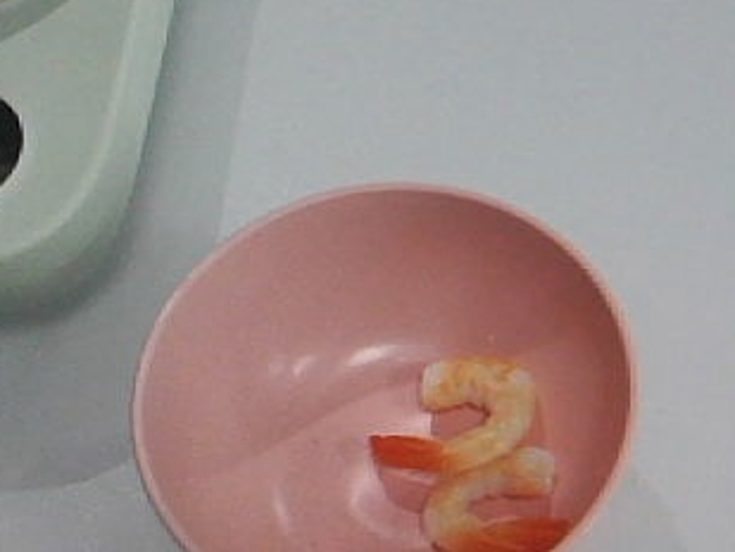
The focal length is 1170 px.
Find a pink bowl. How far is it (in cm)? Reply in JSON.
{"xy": [293, 343], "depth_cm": 36.2}
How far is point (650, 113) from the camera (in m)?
0.440
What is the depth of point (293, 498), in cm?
35.2
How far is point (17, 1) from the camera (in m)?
0.374
